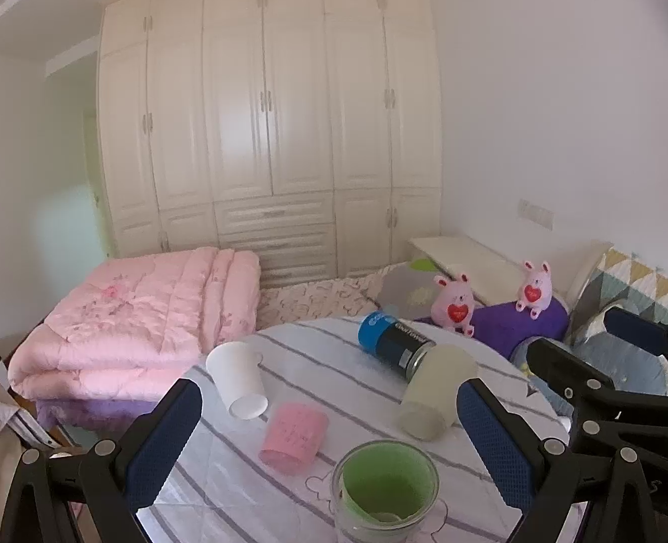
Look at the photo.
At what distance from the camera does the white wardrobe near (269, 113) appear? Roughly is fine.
172 cm
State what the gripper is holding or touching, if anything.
Nothing; its jaws are open
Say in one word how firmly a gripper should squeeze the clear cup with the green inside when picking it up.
Gently
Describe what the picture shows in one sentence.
An open black gripper faces a round table with a striped cover holding several cups and a blue and black cylinder, in a bedroom with a folded pink quilt, tall white wardrobes and two pink toy figures with red hearts.
